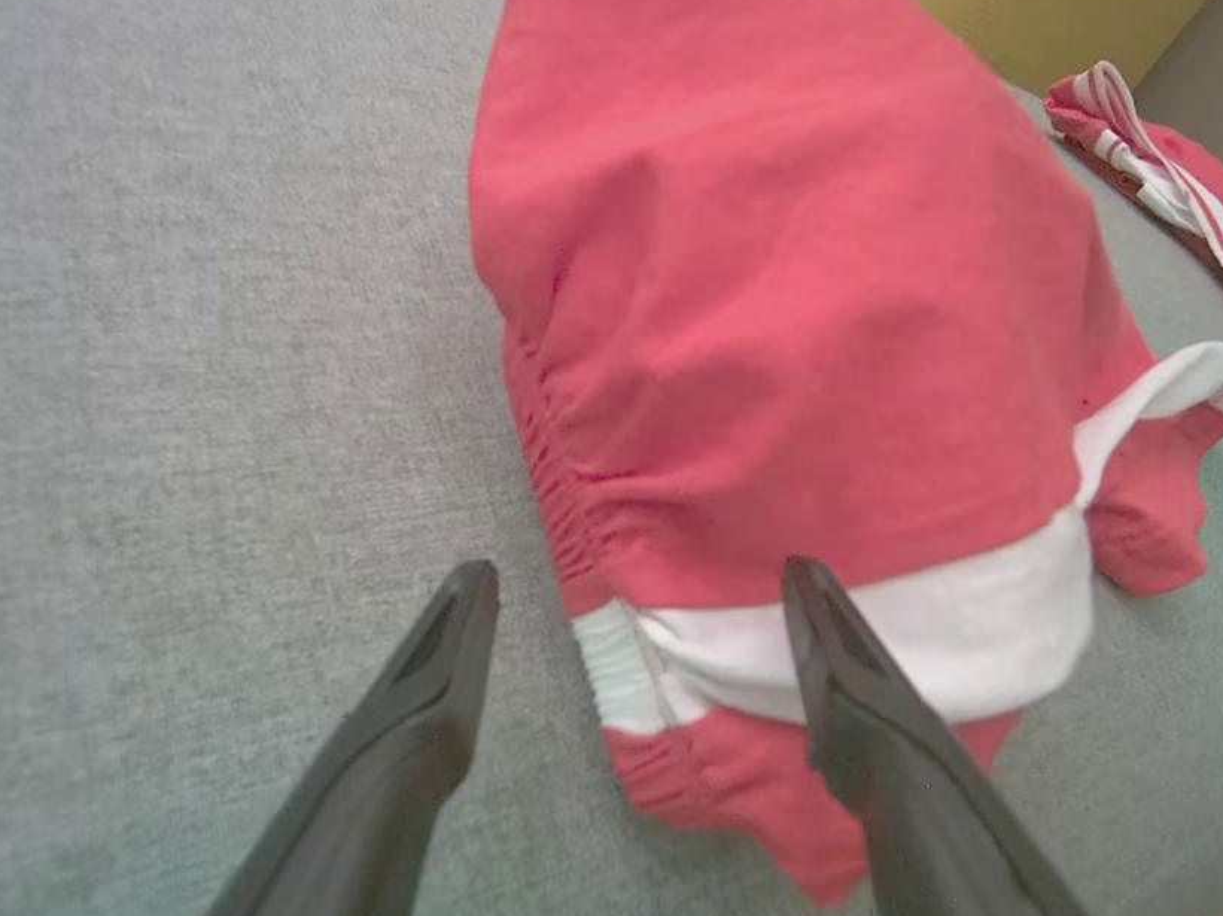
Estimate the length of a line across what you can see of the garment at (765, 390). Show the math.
Actual size ≈ 13.1 cm
Edges: (479, 105), (1060, 685)
Size in pixels = √((1060 - 479)² + (685 - 105)²) = 821 px
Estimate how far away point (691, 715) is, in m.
0.110
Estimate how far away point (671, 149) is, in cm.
10.5
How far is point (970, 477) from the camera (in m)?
0.105
